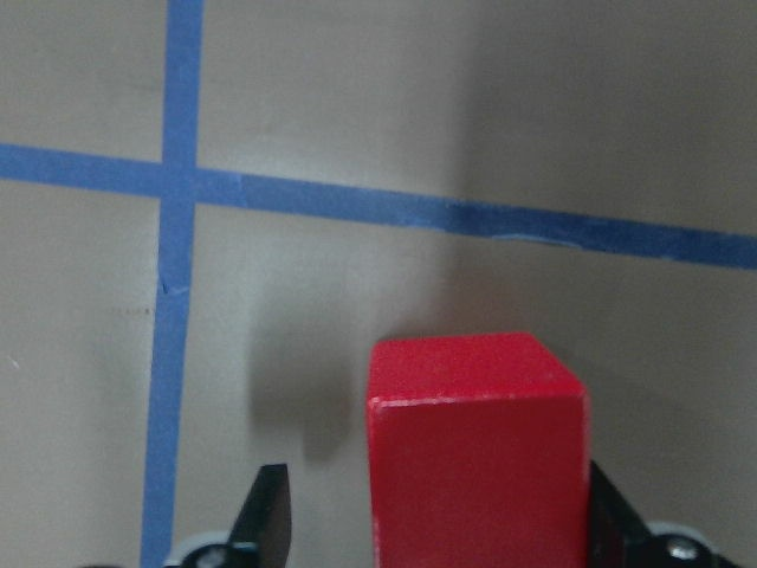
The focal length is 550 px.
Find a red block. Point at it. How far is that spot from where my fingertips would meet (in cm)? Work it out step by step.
Where the fingertips would meet: pixel (424, 483), depth ≈ 16.0 cm
Red block: pixel (479, 417), depth ≈ 11.9 cm
Forward = object depth − fingertip depth = 11.9 − 16.0 = -4.1 cm
Right of the fingertips ≈ 0.9 cm
Down from the fingertips ≈ -2.9 cm
Straight-line distance = √(forward² + right² + down²) = √((-4.1)² + 0.9² + (-2.9)²) = 5.1 cm
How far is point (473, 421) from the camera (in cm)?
12.0
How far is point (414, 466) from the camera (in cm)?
12.1
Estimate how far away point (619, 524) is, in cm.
10.9
